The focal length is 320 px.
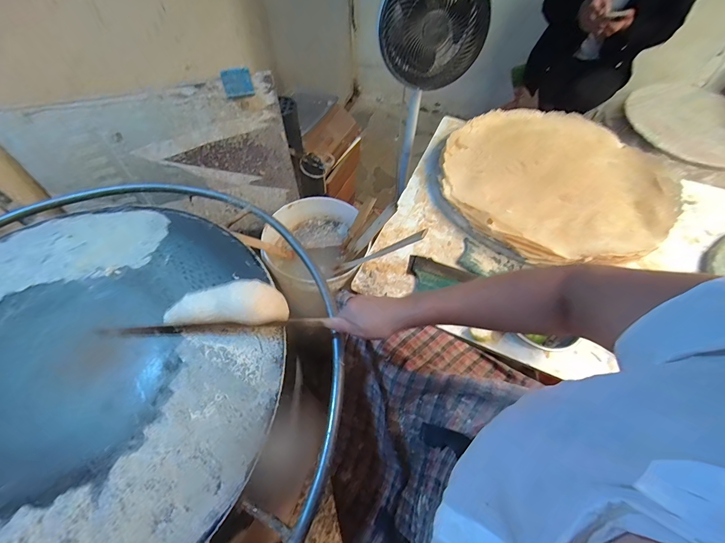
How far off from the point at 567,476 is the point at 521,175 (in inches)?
35.79

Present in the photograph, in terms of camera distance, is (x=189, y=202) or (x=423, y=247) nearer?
(x=423, y=247)

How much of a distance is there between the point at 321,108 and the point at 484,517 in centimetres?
139.3

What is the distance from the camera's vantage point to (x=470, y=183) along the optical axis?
90.5cm

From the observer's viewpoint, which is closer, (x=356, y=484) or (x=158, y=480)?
(x=158, y=480)

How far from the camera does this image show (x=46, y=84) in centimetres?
75.0

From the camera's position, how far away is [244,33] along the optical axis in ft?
3.89

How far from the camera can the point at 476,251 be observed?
0.82 m

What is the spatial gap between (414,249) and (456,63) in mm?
555

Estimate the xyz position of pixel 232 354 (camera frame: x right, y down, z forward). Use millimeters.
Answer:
(-198, 126, 481)

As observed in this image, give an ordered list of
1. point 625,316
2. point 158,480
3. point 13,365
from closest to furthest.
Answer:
point 625,316
point 158,480
point 13,365

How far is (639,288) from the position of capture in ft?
0.99

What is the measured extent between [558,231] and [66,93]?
4.211ft

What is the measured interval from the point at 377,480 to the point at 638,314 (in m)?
0.53

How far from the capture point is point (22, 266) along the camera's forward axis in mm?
546

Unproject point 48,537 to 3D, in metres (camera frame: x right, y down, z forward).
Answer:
(-0.361, 0.306, 0.364)

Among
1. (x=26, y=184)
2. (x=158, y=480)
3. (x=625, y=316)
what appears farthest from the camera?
(x=26, y=184)

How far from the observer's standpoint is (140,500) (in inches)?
15.15

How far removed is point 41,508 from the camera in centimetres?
37.8

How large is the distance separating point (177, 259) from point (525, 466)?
0.58 meters

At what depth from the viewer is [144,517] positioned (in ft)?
1.24

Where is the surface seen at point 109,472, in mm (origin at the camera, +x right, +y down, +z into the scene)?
(-319, 254, 399)

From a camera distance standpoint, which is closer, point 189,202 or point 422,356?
point 422,356
